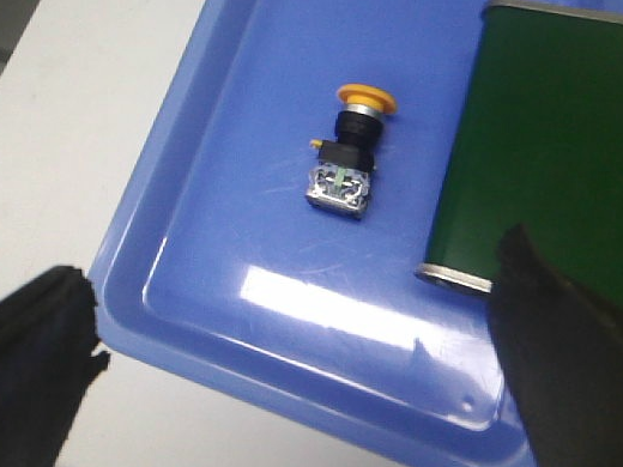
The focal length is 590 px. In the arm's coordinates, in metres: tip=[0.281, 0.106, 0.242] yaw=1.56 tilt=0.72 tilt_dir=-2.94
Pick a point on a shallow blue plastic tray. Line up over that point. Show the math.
Shallow blue plastic tray: pixel (288, 304)
Spot straight below the gripper: (348, 363)
Error right in the image: about -0.035 m
Error up in the image: about 0.033 m
Image right, in the arm's axes = (cos(yaw), sin(yaw)) = (cos(1.56), sin(1.56)) = (0.011, 1.000)
Image up, in the arm's axes = (-sin(yaw), cos(yaw)) = (-1.000, 0.011)
Move = error right * image right + error up * image up = -0.035 * (0.011, 1.000) + 0.033 * (-1.000, 0.011) = (-0.033, -0.035) m
Target = tip + move = (0.281, 0.106) + (-0.033, -0.035) = (0.248, 0.071) m
Length of the move = sqrt((-0.033)^2 + (-0.035)^2) = 0.048 m
Lined up already (within 0.02 m)? 0.048 >= 0.02, so no
